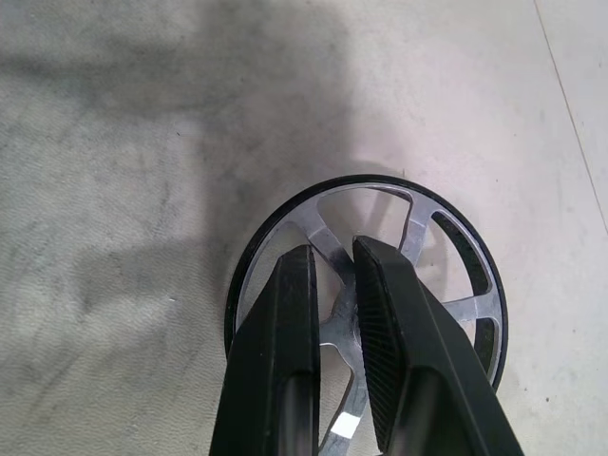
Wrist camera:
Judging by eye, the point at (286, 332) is 65 mm from the camera.
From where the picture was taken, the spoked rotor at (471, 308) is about 108 mm away.
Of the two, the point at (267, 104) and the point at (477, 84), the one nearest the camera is the point at (267, 104).
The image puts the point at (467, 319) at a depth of 106 mm.
